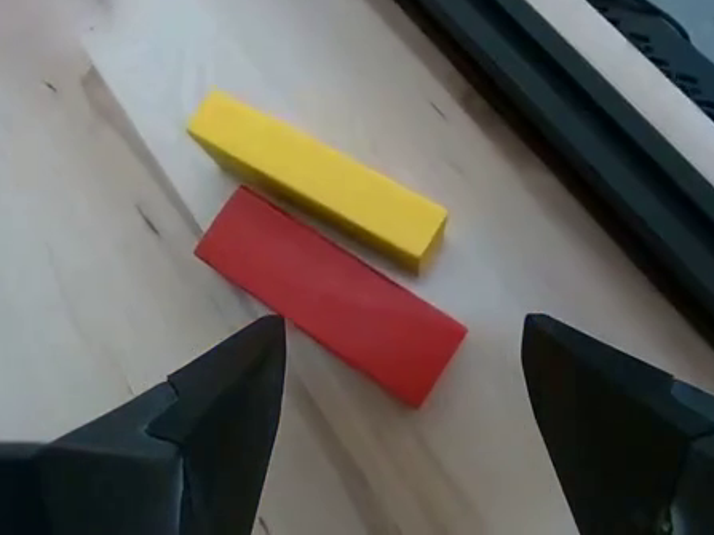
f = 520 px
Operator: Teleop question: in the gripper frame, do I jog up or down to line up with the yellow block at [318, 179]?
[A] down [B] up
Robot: [B] up
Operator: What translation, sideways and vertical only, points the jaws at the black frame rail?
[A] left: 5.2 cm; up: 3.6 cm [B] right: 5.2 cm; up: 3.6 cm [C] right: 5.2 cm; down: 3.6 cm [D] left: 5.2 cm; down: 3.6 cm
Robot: [B] right: 5.2 cm; up: 3.6 cm
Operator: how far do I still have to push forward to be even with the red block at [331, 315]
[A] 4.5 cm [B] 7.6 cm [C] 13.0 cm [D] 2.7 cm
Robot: [D] 2.7 cm
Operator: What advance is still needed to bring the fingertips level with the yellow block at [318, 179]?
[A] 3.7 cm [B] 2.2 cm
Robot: [A] 3.7 cm
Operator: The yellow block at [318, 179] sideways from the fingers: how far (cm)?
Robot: Left: 1.9 cm.
